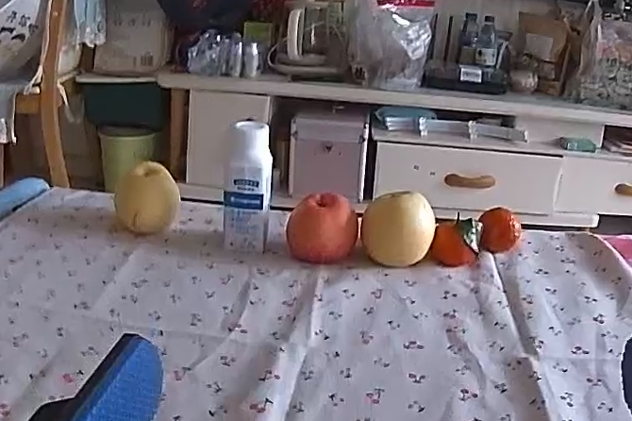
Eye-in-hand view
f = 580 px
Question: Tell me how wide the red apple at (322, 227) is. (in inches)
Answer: Best guess: 2.9 inches.

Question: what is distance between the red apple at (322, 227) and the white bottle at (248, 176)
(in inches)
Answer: About 3.6 inches.

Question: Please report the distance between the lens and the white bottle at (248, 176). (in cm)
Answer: Looks like 58.7 centimetres.

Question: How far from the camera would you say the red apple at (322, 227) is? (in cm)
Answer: Close to 58.6 centimetres.

